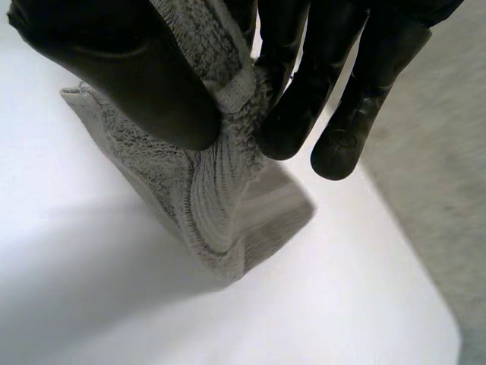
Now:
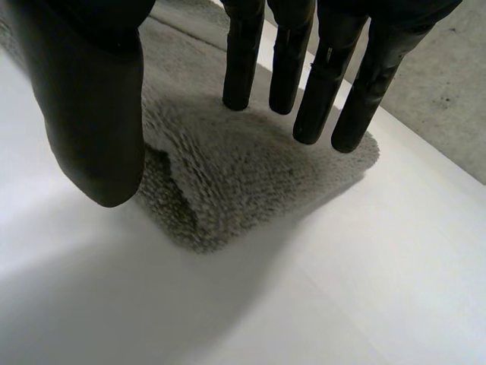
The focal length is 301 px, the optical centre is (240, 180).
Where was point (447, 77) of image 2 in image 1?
[388, 115]
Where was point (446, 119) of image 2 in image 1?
[378, 148]
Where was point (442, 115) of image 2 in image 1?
[376, 144]
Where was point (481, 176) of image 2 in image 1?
[388, 200]
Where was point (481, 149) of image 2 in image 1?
[395, 179]
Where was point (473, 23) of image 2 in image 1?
[418, 77]
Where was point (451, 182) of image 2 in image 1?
[350, 199]
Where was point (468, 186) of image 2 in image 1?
[367, 205]
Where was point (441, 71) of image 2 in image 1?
[386, 108]
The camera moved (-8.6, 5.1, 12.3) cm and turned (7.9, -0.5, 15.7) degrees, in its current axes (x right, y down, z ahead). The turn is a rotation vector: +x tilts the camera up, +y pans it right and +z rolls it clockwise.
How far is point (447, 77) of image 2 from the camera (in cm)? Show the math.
Match in image 1: (388, 115)
Lens distortion: small
With the camera's turn undone = (388, 115) rotated by (-7.9, 0.5, -15.7) degrees = (370, 120)
Disparity in x = 370 - 447 = -77 px
Pixels from centre = 370 - 240 = 130 px
Depth = (focal length * move right - pixels from centre * move ahead) / disparity = (301 * (-8.6) - 130 * 12.3) / (-77) = (-2588.6 - 1599) / (-77) = -4187.6 / (-77) = 54.4 cm
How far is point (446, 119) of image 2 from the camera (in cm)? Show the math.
Match in image 1: (378, 148)
Lens distortion: small
With the camera's turn undone = (378, 148) rotated by (-7.9, 0.5, -15.7) degrees = (371, 153)
Disparity in x = 371 - 446 = -75 px
Pixels from centre = 371 - 240 = 131 px
Depth = (focal length * move right - pixels from centre * move ahead) / disparity = (301 * (-8.6) - 131 * 12.3) / (-75) = (-2588.6 - 1611.3) / (-75) = -4199.9 / (-75) = 56.0 cm
